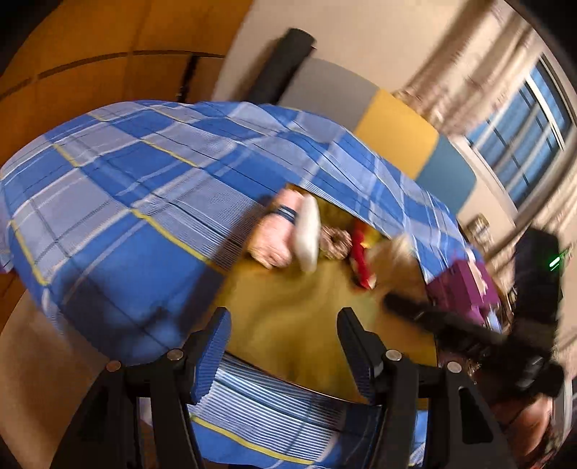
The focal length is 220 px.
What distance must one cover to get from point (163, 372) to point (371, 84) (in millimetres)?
1203

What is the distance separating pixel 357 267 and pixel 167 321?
261 millimetres

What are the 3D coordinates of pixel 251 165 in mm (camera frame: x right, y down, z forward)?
(-63, -173, 416)

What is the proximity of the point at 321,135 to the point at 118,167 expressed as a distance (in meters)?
0.632

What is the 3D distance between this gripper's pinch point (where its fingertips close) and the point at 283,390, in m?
0.110

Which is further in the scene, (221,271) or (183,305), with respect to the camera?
(221,271)

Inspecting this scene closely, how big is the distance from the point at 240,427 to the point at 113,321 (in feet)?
0.497

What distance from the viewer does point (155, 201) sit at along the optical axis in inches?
10.54

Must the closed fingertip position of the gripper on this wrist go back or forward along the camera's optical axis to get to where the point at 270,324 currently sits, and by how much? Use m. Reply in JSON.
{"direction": "forward", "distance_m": 0.094}

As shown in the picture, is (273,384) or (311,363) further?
(311,363)

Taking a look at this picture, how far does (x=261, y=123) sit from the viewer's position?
627mm

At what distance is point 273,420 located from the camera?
0.531ft

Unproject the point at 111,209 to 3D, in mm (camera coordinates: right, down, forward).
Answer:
(-228, -57, 225)

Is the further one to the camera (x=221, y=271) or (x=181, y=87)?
(x=181, y=87)

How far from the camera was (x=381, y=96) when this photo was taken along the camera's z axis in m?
0.786

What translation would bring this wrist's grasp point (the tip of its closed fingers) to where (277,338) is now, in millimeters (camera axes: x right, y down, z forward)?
(-6, 54, 87)

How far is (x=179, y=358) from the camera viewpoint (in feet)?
0.241

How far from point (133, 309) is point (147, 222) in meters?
0.118

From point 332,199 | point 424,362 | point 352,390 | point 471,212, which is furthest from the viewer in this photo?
point 471,212

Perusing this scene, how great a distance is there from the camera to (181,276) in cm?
21.9

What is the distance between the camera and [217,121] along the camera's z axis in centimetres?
53.0

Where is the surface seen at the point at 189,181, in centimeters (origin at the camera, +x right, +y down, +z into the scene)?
(-15.2, -11.4, 32.3)

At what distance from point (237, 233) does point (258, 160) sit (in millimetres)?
209

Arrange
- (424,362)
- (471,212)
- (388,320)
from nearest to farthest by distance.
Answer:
(424,362)
(388,320)
(471,212)

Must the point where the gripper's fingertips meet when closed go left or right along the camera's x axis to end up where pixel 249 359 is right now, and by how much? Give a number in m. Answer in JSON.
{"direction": "left", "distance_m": 0.032}

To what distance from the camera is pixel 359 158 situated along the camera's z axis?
0.674m

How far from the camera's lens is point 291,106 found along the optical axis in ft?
2.895
